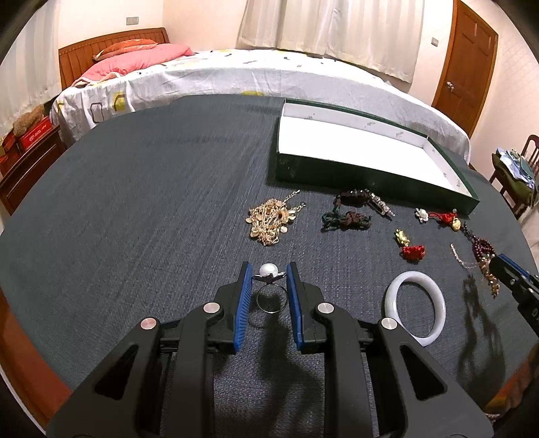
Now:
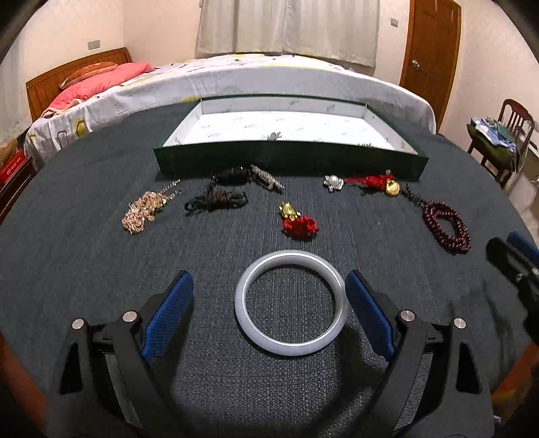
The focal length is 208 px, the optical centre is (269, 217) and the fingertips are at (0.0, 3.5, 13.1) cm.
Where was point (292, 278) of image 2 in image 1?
[411, 292]
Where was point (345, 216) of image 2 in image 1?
[431, 245]
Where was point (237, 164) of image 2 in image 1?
[356, 187]
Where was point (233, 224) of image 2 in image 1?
[365, 245]
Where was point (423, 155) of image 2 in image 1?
[476, 197]
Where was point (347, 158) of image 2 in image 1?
[428, 194]
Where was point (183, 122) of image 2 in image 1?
[280, 123]
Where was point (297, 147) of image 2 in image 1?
[397, 180]
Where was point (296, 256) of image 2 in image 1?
[418, 276]
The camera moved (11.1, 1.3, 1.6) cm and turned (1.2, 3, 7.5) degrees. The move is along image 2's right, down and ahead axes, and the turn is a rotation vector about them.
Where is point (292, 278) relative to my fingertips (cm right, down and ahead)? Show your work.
Match in image 1: (411, 292)
Lens distortion: too large to triangulate
Depth ≈ 13.3 cm
Right of the camera = (x - centre x) × depth / focal length = (292 - 269) × 13.3 / 208 = 1.5 cm
Down from the camera = (y - centre y) × depth / focal length = (278 - 217) × 13.3 / 208 = 3.9 cm
Offset = (right, down, depth) - fingertips = (1.5, 3.9, 13.3) - (0.0, 3.5, 13.1) = (1.5, 0.4, 0.2) cm
Between the fingers? yes
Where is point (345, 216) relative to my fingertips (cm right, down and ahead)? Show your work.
Match in image 1: (431, 245)
Lens distortion: too large to triangulate
Depth ≈ 17.3 cm
Right of the camera ≈ 6.6 cm
Down from the camera ≈ -0.1 cm
Offset = (right, down, depth) - fingertips = (6.6, -0.1, 17.3) - (0.0, 3.5, 13.1) = (6.6, -3.6, 4.2) cm
Between the fingers? no
